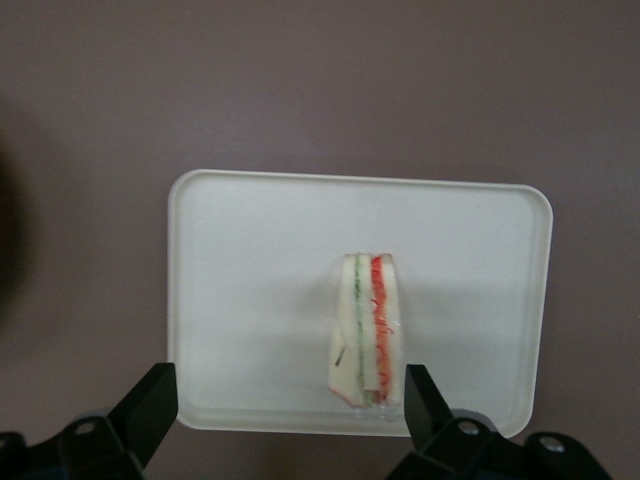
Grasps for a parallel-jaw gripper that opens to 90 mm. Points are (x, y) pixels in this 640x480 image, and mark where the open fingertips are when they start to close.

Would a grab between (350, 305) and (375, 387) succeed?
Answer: No

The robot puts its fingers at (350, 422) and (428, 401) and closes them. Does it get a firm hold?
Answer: No

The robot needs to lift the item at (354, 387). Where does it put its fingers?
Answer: [[324, 326], [406, 328]]

